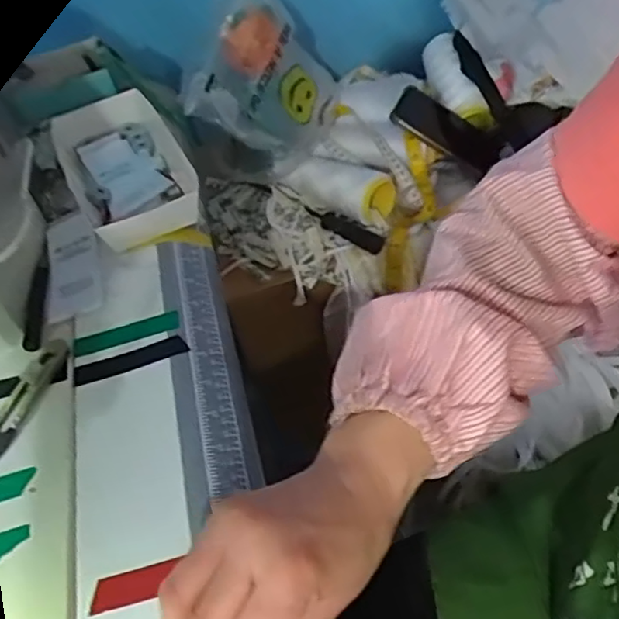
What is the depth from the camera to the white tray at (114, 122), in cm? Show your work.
Edges: (100, 100), (157, 238)
Actual size across the line of sight ≈ 13.1 cm
Apparent size = √((157 − 100)² + (238 − 100)²) = 149 px
Focal length ≈ 620 px
Depth = focal length × actual size ÷ apparent size = 620 × 13.1 ÷ 149 = 54.5 cm
